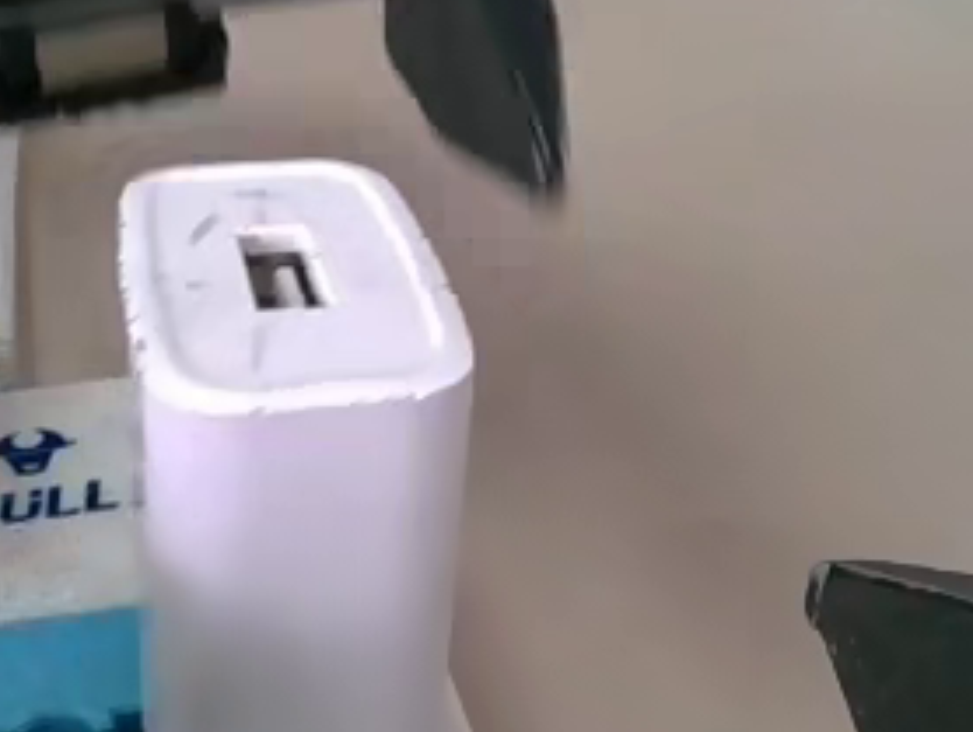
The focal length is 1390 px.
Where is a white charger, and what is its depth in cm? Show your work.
Location: (292, 313)
Endpoints: (144, 526), (459, 509)
Apparent span = √((459 − 144)² + (526 − 509)²) = 315 px
Physical span ≈ 2.3 cm
Distance = focal length × physical span ÷ apparent span = 1390 × 2.3 ÷ 315 = 10.1 cm
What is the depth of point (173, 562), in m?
0.102
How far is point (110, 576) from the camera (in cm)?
14.6
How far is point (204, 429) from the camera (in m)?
0.091
